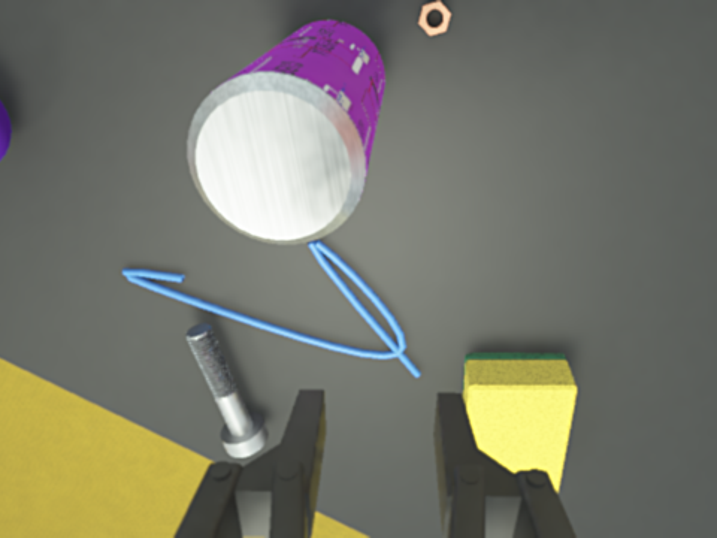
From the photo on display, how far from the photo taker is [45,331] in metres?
0.377

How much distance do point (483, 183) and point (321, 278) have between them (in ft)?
0.368

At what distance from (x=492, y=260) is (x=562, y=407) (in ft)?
0.329

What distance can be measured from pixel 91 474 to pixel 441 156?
200.1 cm

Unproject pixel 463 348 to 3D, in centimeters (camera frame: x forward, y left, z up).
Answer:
(35.5, -6.9, -5.2)

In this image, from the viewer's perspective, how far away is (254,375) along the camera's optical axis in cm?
38.2

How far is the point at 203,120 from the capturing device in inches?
6.17

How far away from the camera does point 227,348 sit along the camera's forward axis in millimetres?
372

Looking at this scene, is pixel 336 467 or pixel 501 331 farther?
pixel 336 467

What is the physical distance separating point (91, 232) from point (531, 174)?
0.256 m

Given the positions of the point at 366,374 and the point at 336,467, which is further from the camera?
the point at 336,467

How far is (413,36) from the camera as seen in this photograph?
264 mm

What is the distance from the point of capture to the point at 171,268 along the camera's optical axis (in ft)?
1.126

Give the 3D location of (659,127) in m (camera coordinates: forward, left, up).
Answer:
(0.274, -0.154, 0.072)

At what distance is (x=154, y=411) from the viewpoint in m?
0.407

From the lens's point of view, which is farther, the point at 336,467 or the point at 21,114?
the point at 336,467

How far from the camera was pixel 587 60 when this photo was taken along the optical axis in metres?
0.261
